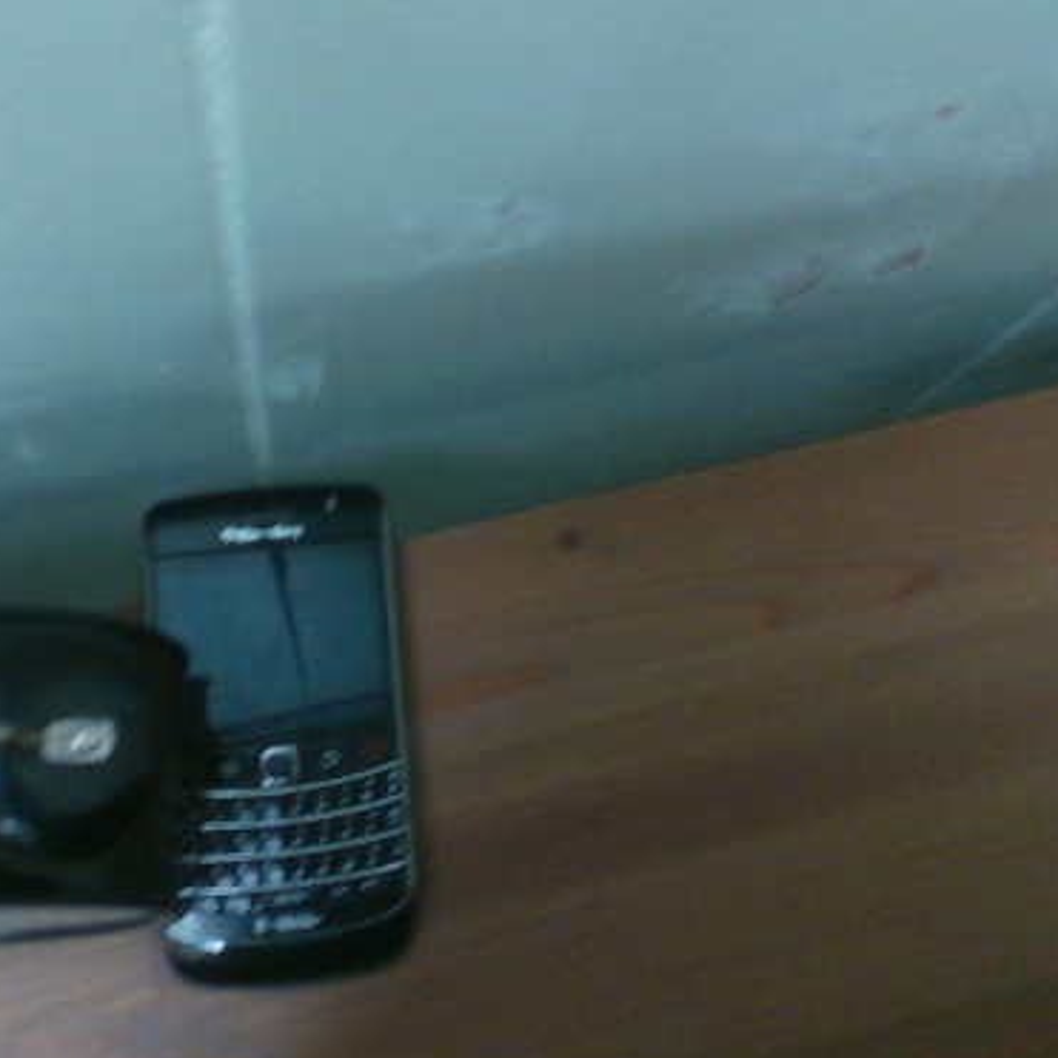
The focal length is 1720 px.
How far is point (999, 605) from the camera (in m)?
0.417
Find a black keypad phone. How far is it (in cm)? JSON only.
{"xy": [280, 725], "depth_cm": 38.9}
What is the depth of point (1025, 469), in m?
0.424
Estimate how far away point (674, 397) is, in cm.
47.7
